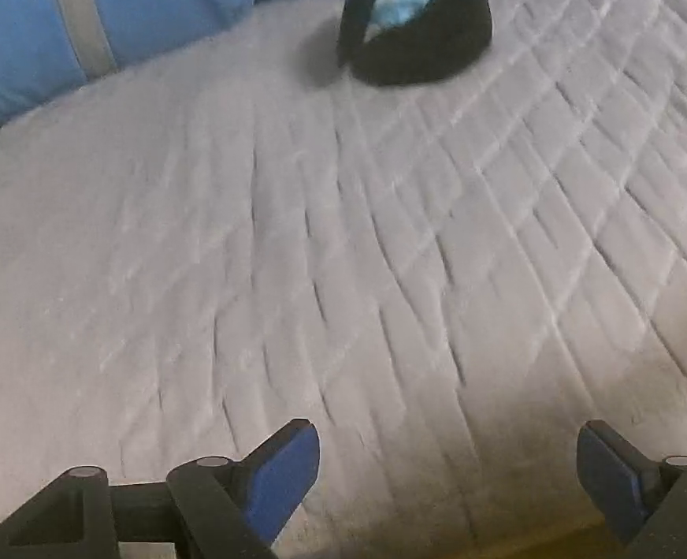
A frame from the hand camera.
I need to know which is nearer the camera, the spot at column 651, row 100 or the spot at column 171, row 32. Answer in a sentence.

That's the spot at column 651, row 100.

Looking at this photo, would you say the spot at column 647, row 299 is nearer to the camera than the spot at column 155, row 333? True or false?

true

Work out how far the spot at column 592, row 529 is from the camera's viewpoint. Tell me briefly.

0.193 metres or so.

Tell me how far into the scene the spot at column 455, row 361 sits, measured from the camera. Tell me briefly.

0.278 metres.

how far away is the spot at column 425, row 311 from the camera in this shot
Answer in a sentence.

It's roughly 0.300 metres from the lens.

